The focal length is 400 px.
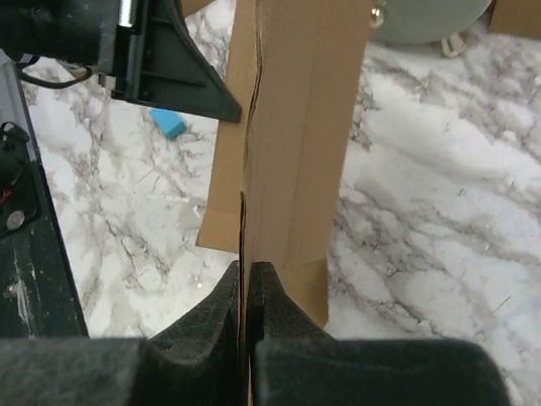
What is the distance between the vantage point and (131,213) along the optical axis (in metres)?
0.501

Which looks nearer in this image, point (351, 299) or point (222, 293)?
point (222, 293)

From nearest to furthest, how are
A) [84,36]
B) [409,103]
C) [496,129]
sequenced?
1. [84,36]
2. [496,129]
3. [409,103]

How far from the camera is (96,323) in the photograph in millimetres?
445

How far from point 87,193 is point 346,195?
35.1cm

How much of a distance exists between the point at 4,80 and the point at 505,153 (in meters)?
0.821

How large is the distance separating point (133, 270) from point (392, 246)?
29.2 cm

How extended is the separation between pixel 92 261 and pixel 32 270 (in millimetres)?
95

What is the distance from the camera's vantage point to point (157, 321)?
423 mm

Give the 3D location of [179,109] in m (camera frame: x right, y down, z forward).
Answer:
(-0.071, -0.073, 0.313)

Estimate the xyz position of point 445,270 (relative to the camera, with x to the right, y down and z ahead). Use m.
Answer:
(0.160, 0.062, 0.358)

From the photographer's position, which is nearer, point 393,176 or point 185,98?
point 185,98

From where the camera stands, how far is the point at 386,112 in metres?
0.452

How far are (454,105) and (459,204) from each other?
11.8 cm

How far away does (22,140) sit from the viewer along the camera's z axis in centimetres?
62.9

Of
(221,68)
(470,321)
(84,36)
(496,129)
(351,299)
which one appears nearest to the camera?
(84,36)

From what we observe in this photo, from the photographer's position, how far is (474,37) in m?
0.460

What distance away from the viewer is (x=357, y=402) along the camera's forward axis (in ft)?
0.099

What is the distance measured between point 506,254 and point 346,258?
0.142 m

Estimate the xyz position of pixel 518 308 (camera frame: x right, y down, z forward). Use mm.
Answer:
(208, 89, 327)

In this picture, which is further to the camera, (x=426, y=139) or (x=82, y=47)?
(x=426, y=139)

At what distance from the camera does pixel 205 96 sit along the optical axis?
0.314 metres

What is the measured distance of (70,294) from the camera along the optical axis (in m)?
0.476
